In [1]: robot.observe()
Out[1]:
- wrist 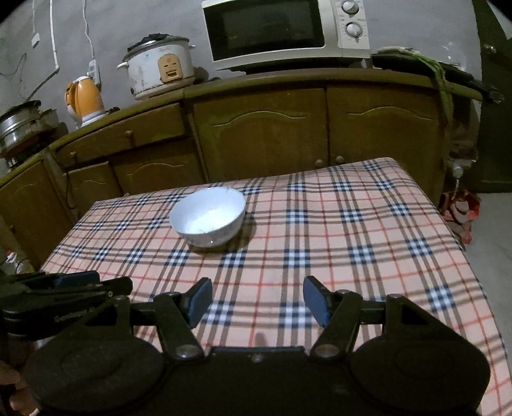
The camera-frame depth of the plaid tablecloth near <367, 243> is 34 centimeters.
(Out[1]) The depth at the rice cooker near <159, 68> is 65 centimeters.
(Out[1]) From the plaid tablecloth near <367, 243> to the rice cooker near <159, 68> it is 83 centimeters.
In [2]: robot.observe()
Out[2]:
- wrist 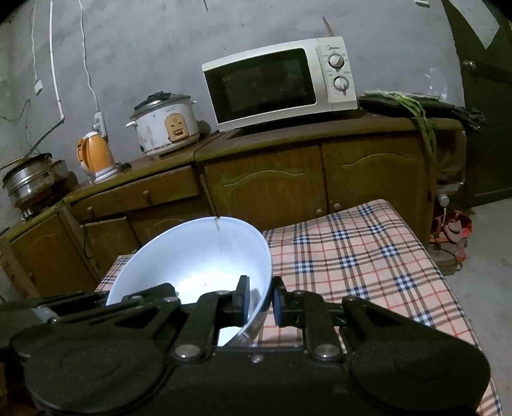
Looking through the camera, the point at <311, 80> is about 60 centimeters away.
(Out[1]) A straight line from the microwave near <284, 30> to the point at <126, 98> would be 98 centimeters long.
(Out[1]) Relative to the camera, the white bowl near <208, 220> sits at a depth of 42 centimeters.
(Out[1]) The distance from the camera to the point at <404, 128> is 52 centimeters.
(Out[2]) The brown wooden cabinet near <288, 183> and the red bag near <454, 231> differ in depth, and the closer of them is the brown wooden cabinet.
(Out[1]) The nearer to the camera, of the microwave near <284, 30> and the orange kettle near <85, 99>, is the microwave.
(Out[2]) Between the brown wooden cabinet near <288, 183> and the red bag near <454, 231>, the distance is 83 centimeters.
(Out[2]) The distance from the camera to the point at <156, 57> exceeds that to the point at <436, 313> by 63 centimeters.
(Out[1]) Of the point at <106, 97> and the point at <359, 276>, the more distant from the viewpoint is the point at <106, 97>.
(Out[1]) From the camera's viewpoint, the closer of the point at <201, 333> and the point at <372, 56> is the point at <201, 333>.
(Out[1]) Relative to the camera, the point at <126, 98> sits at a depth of 103 centimeters.
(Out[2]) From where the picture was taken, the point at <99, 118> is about 110 centimeters away.
